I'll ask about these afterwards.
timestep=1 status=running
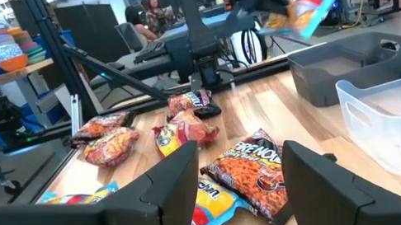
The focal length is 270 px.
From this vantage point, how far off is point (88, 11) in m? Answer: 3.94 m.
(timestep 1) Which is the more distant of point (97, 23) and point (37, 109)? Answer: Point (97, 23).
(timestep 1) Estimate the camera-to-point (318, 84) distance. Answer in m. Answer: 0.47 m.
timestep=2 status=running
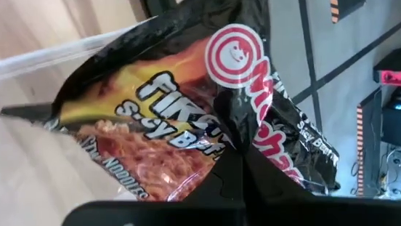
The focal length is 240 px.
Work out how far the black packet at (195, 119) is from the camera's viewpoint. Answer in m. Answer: 0.10 m.
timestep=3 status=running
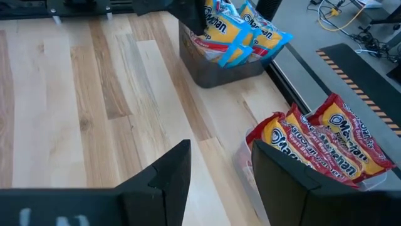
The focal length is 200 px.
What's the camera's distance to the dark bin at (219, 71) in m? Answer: 0.38 m.
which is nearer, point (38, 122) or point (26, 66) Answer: Point (38, 122).
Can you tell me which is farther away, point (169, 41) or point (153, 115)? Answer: Point (169, 41).
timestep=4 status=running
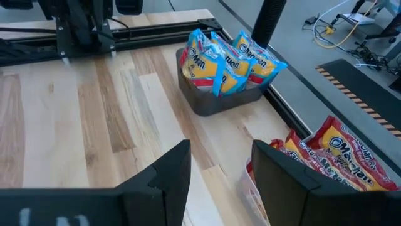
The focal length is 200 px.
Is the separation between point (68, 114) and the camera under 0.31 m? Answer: No.
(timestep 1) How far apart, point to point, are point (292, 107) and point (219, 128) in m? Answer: 0.15 m.
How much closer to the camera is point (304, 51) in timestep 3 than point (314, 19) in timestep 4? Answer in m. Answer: 0.78 m.
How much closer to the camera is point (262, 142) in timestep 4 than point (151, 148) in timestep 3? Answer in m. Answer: 0.23 m.
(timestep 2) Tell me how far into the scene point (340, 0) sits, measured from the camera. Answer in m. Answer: 1.65 m.
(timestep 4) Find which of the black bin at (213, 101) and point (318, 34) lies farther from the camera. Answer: Point (318, 34).
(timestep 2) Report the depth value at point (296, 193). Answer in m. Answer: 0.06 m.
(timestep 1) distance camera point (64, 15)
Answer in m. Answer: 3.62 m.
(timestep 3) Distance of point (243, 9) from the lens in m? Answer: 0.42 m.
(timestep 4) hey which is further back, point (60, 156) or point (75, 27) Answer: Point (75, 27).
